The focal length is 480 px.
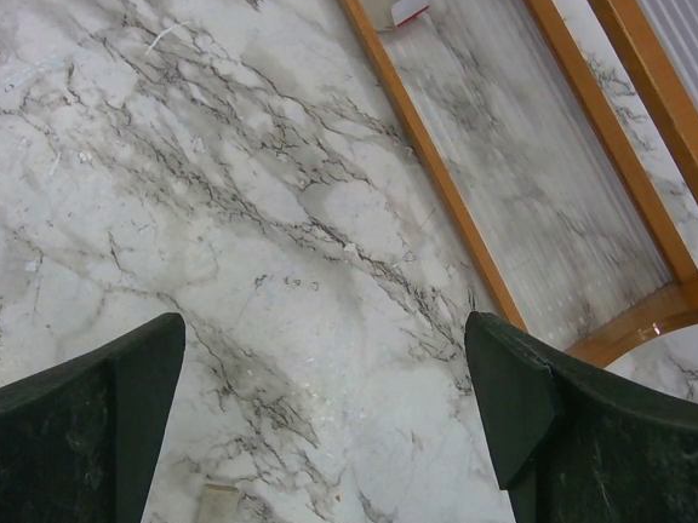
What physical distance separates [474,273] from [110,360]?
29.0cm

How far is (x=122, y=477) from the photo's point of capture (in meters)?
0.105

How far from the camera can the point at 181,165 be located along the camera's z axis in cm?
30.9

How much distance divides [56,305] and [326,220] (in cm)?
17.2

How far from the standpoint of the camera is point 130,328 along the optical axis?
28.0cm

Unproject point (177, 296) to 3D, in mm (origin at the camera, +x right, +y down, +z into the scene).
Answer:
(-105, 21, 292)

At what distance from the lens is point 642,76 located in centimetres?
22.1

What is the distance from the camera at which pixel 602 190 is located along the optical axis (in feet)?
1.324

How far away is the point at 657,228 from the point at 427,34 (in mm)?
237

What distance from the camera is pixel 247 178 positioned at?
12.58 inches

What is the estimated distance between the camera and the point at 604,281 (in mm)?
386

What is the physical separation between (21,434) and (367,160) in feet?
0.986

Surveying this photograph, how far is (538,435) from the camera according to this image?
0.318ft

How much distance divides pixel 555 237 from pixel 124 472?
35.6 cm

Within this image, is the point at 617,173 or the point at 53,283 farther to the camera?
the point at 617,173

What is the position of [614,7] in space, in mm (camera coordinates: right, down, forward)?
(124, -118, 221)

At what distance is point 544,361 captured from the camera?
0.100 meters

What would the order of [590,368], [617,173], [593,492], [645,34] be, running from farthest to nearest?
1. [617,173]
2. [645,34]
3. [590,368]
4. [593,492]

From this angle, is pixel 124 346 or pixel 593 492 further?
pixel 124 346

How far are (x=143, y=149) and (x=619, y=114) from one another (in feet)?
1.327

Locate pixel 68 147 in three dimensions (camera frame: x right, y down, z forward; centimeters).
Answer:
(-17.3, -7.1, 29.1)

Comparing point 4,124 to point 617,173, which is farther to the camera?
point 617,173

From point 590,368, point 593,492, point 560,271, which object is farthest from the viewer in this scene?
point 560,271
